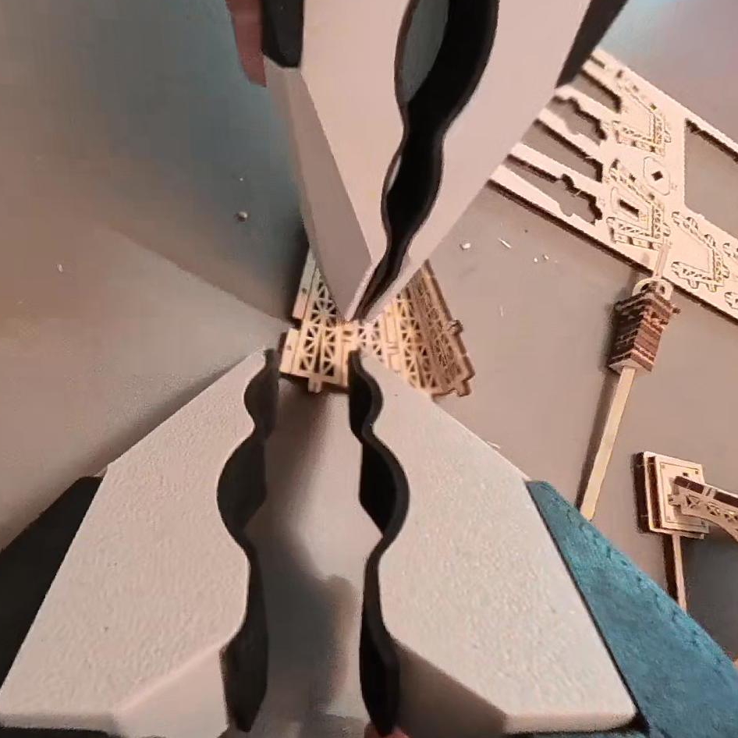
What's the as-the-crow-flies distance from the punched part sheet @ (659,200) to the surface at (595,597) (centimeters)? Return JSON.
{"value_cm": 21.8}

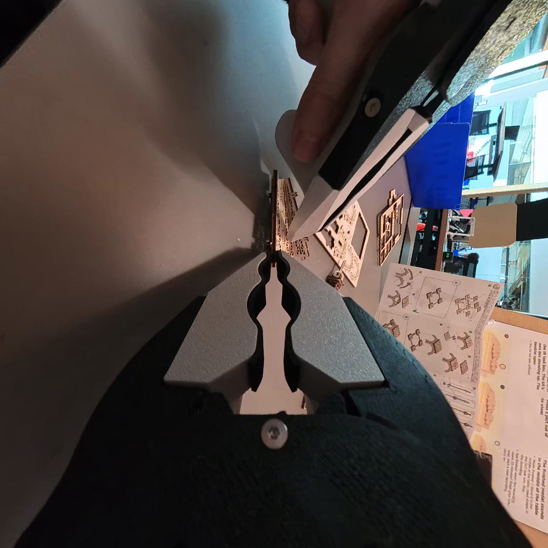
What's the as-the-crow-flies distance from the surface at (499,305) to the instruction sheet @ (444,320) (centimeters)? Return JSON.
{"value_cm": 644.2}

